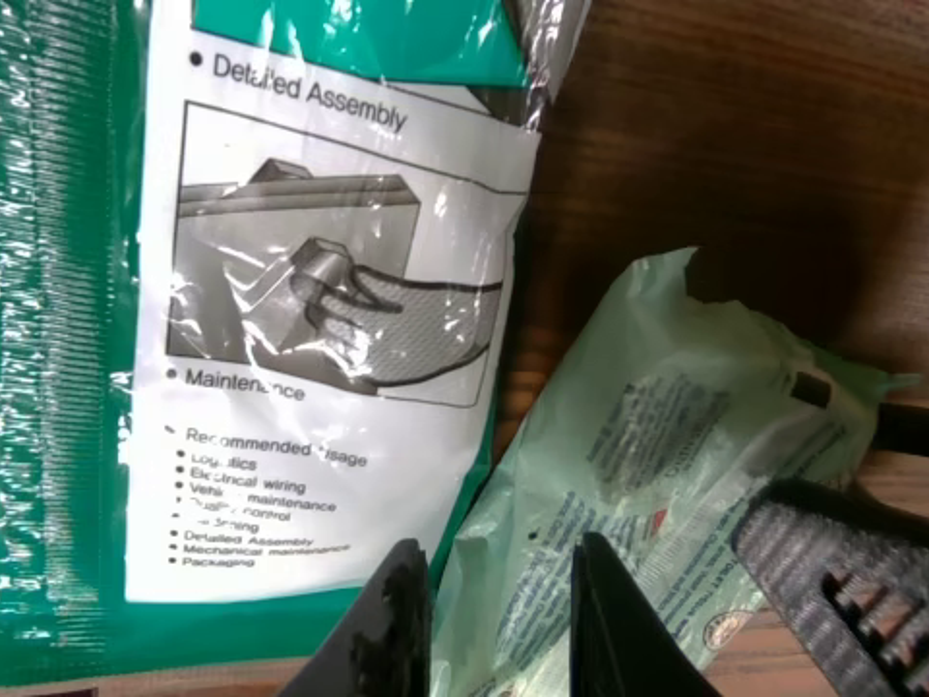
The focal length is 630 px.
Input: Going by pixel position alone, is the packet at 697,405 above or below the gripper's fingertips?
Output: above
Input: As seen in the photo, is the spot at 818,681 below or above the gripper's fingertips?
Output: below
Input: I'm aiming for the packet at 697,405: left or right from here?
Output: right
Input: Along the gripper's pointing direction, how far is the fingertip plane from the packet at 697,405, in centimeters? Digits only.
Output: 2.3
